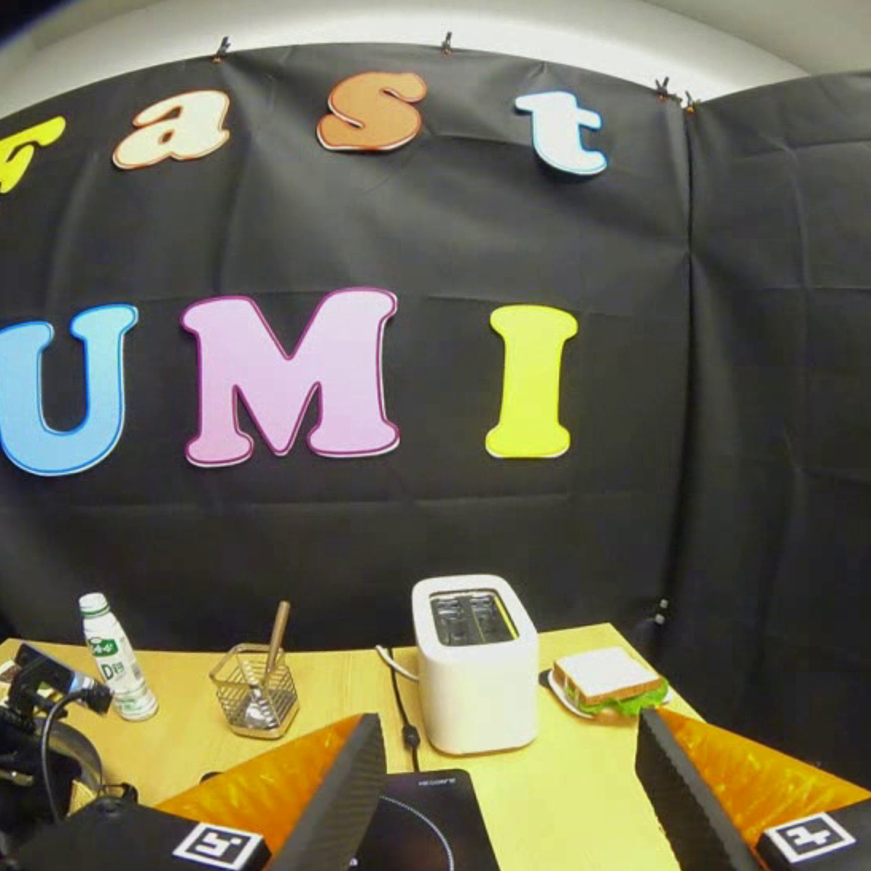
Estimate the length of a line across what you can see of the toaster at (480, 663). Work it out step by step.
Real size ≈ 12.2 cm
Opposite edges: (418, 668), (539, 660)
Size in the image = √((539 - 418)² + (668 - 660)²) = 121 px
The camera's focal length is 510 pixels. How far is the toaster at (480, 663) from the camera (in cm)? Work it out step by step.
Depth = focal length · real size / size in the image = 510 · 12.2 / 121 = 51.4 cm
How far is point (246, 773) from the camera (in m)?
0.095
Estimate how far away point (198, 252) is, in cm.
69.1
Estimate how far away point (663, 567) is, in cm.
113.0
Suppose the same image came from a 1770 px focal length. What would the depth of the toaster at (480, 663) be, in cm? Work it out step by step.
Depth = focal length · real size / size in the image = 1770 · 12.2 / 121 = 178.5 cm
